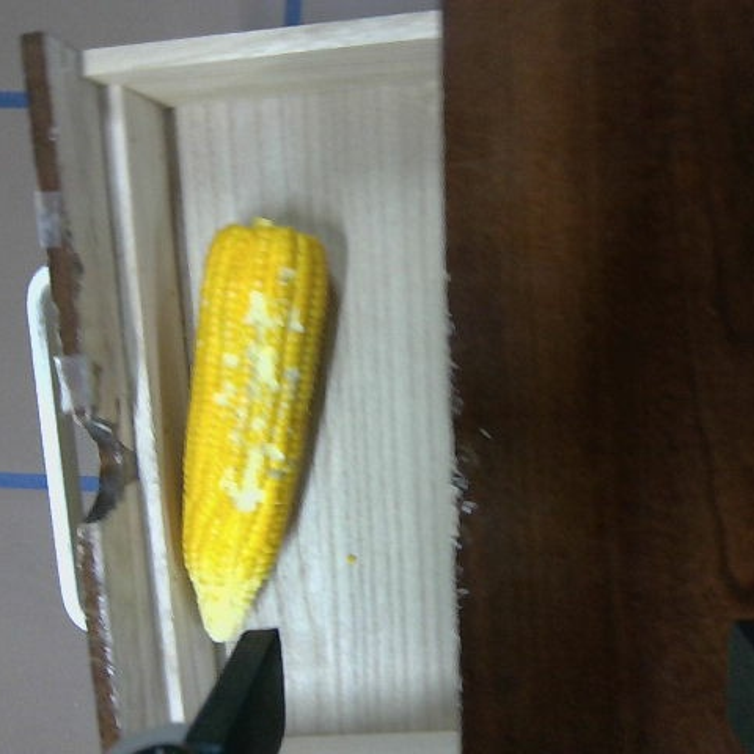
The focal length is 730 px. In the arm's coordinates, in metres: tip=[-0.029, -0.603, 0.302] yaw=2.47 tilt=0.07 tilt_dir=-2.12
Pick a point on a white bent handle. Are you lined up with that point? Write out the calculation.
White bent handle: at (49, 401)
Where the gripper would land: (483, 538)
Error right in the picture ~ -0.184 m
Error up in the picture ~ 0.047 m
Picture right, in the arm's axes = (cos(yaw), sin(yaw)) = (cos(2.47), sin(2.47)) = (-0.783, 0.622)
Picture up, in the arm's axes = (-sin(yaw), cos(yaw)) = (-0.622, -0.783)
Move = error right * picture right + error up * picture up = -0.184 * (-0.783, 0.622) + 0.047 * (-0.622, -0.783) = (0.115, -0.151) m
Goal = tip + move = (-0.029, -0.603) + (0.115, -0.151) = (0.086, -0.754) m
Distance to move = sqrt(0.115**2 + (-0.151)**2) = 0.190 m
Lined up (within 0.02 m)? 0.190 >= 0.02, so no
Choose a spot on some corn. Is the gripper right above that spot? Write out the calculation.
Corn: at (266, 270)
Where the gripper would land: (483, 538)
Error right in the picture ~ -0.082 m
Error up in the picture ~ 0.097 m
Picture right, in the arm's axes = (cos(yaw), sin(yaw)) = (cos(2.47), sin(2.47)) = (-0.783, 0.622)
Picture up, in the arm's axes = (-sin(yaw), cos(yaw)) = (-0.622, -0.783)
Move = error right * picture right + error up * picture up = -0.082 * (-0.783, 0.622) + 0.097 * (-0.622, -0.783) = (0.004, -0.127) m
Goal = tip + move = (-0.029, -0.603) + (0.004, -0.127) = (-0.025, -0.730) m
Distance to move = sqrt(0.004**2 + (-0.127)**2) = 0.127 m
Lined up (within 0.02 m)? 0.127 >= 0.02, so no
